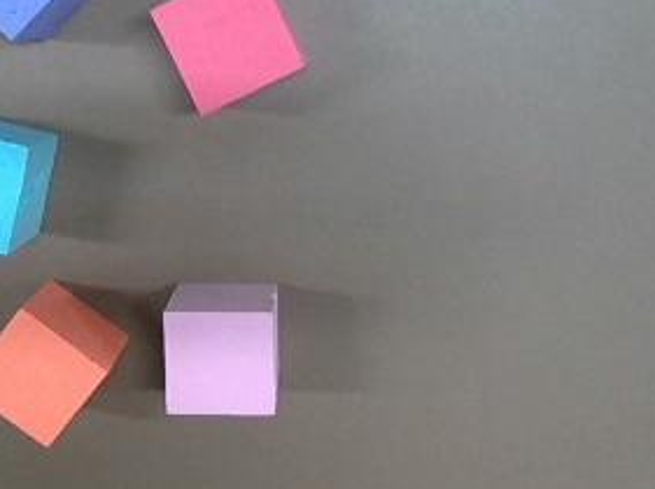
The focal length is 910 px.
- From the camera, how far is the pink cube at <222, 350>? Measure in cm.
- Somewhere near 48.5 cm.
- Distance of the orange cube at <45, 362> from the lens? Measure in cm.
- It's 48.9 cm away.
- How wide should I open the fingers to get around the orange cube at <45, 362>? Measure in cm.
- Looks like 5.9 cm.
